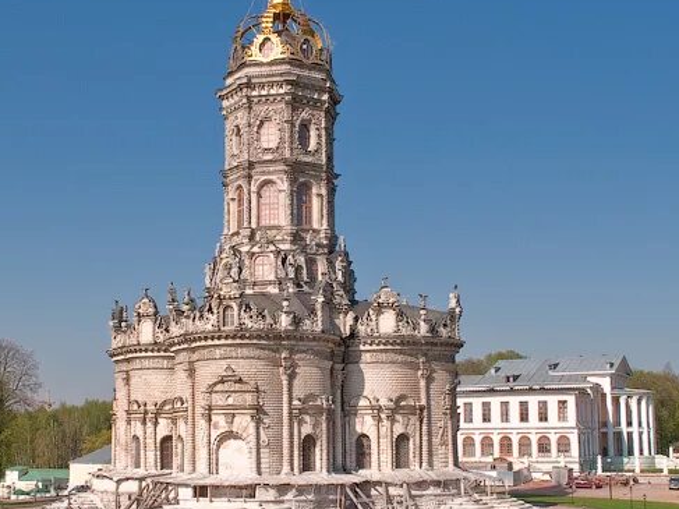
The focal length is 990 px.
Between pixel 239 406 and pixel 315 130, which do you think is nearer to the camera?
pixel 239 406

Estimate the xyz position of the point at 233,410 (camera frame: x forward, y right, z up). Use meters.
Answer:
(45.25, -4.89, -7.21)

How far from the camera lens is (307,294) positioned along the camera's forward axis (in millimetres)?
50467

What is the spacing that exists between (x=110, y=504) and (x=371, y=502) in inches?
574

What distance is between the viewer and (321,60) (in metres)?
56.2

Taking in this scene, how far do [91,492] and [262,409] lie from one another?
48.2 ft

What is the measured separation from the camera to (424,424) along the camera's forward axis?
167ft

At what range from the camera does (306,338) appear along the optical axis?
46990 mm

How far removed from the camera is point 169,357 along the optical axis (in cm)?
5272

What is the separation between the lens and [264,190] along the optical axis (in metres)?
54.3

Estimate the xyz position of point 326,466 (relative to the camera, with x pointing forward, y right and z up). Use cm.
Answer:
(4692, -60, -1011)

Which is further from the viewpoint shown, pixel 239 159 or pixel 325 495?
pixel 239 159

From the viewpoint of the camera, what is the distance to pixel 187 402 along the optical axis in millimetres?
46972

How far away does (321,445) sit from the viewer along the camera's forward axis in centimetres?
4707

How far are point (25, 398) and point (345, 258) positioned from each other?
105 ft

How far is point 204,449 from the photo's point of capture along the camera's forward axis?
149ft

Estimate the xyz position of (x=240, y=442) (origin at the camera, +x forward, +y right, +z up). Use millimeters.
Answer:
(45266, -4574, -8697)

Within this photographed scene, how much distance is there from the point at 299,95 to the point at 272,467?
20.7 m

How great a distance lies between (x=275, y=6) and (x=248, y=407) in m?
23.3

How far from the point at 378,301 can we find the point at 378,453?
7.73 meters
